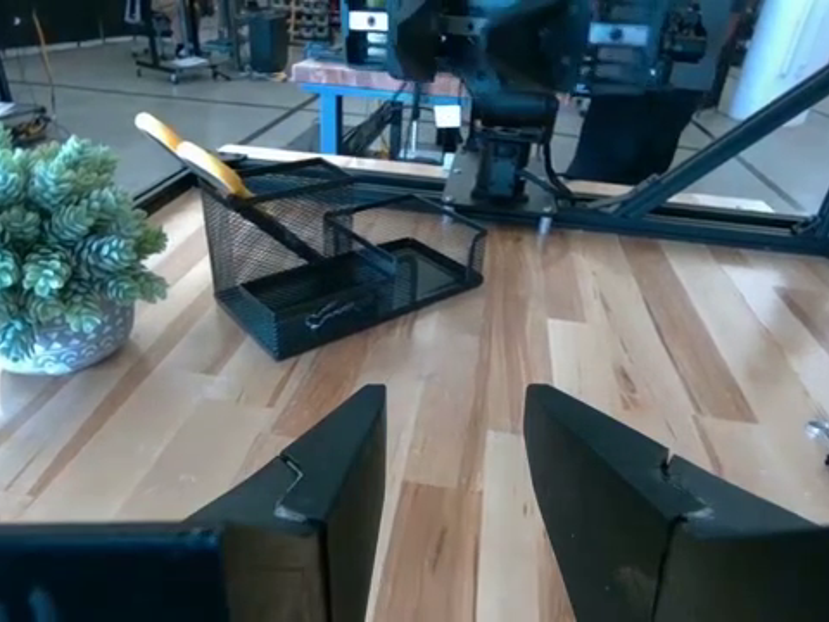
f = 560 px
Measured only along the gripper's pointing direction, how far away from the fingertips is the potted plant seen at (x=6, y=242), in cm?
18.5 cm
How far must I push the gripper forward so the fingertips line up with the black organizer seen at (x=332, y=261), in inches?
13.8 in
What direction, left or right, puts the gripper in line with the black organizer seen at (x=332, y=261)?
left
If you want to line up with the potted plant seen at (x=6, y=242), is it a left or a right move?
left
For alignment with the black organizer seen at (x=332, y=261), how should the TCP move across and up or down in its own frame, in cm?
7.9 cm left and 5.9 cm down
